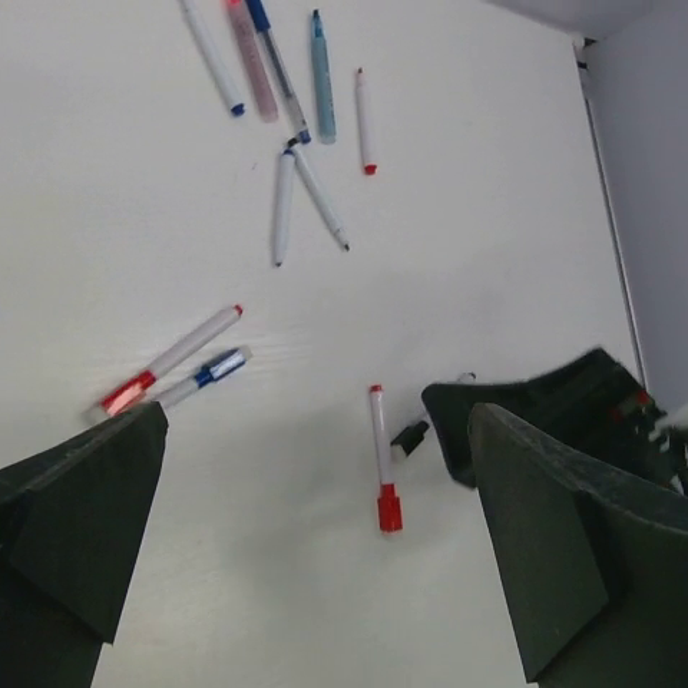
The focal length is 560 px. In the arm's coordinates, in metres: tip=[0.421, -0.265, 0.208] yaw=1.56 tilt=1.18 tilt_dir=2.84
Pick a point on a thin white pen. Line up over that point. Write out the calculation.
Thin white pen: at (201, 36)
Spot straight below the gripper: (126, 441)
Gap right in the image ≈ 0.027 m
Gap up in the image ≈ 0.261 m
Image right, in the arm's axes = (cos(yaw), sin(yaw)) = (cos(1.56), sin(1.56)) = (0.011, 1.000)
Image up, in the arm's axes = (-sin(yaw), cos(yaw)) = (-1.000, 0.011)
Move = gap right * image right + gap up * image up = 0.027 * (0.011, 1.000) + 0.261 * (-1.000, 0.011) = (-0.261, 0.030) m
Target = tip + move = (0.421, -0.265) + (-0.261, 0.030) = (0.160, -0.235) m
Length of the move = sqrt((-0.261)^2 + 0.030^2) = 0.263 m
Already lined up (within 0.02 m)? 0.263 >= 0.02, so no
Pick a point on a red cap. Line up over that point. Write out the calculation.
Red cap: at (389, 502)
Spot straight below the gripper: (126, 441)
Gap right in the image ≈ 0.181 m
Gap up in the image ≈ -0.040 m
Image right, in the arm's axes = (cos(yaw), sin(yaw)) = (cos(1.56), sin(1.56)) = (0.011, 1.000)
Image up, in the arm's axes = (-sin(yaw), cos(yaw)) = (-1.000, 0.011)
Move = gap right * image right + gap up * image up = 0.181 * (0.011, 1.000) + (-0.040) * (-1.000, 0.011) = (0.042, 0.181) m
Target = tip + move = (0.421, -0.265) + (0.042, 0.181) = (0.463, -0.084) m
Length of the move = sqrt(0.042^2 + 0.181^2) = 0.186 m
Already lined up (within 0.02 m)? 0.186 >= 0.02, so no
